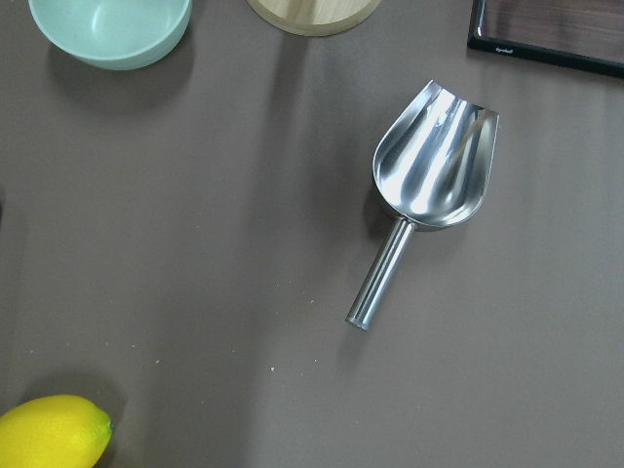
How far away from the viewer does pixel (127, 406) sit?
In camera coordinates, pixel (127, 406) has a depth of 37.4 centimetres.
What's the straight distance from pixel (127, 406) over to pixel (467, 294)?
As the crow flies, pixel (127, 406) to pixel (467, 294) is 30.4 centimetres.
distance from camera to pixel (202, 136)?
The depth at pixel (202, 136) is 41.2 centimetres.
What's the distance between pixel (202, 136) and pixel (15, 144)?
Pixel (202, 136) and pixel (15, 144) are 16.8 centimetres apart.
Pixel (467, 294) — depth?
From where the picture was taken, pixel (467, 294) is about 39.6 centimetres away.
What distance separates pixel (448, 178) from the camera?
The depth of pixel (448, 178) is 39.0 centimetres.
